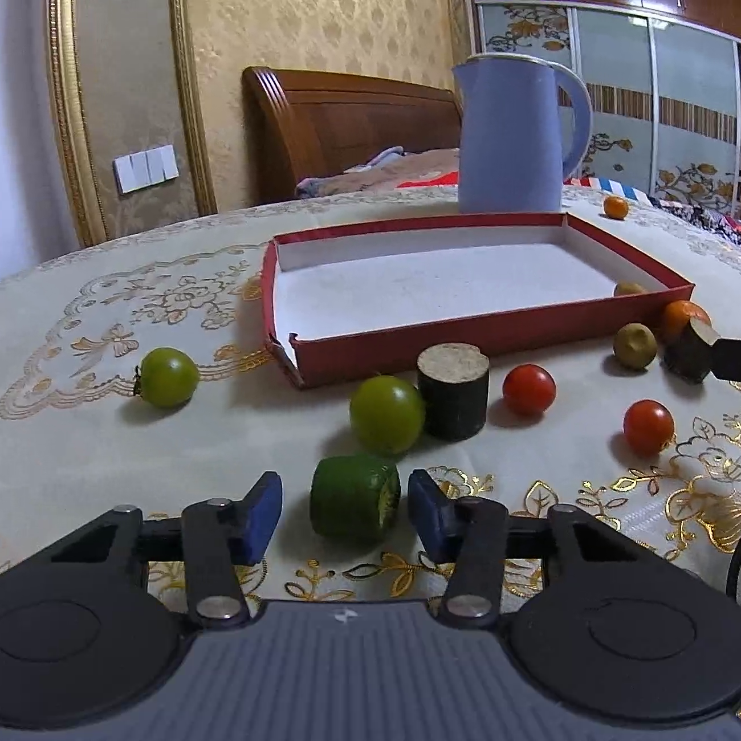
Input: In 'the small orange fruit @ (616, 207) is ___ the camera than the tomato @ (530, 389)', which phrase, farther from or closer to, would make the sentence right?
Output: farther from
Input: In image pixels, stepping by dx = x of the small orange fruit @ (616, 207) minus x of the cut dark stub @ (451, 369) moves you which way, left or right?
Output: right
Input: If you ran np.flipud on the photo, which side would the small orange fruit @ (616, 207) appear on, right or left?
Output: right
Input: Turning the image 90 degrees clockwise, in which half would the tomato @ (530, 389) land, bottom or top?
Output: bottom
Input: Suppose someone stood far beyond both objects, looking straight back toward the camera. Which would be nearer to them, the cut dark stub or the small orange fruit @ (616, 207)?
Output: the small orange fruit
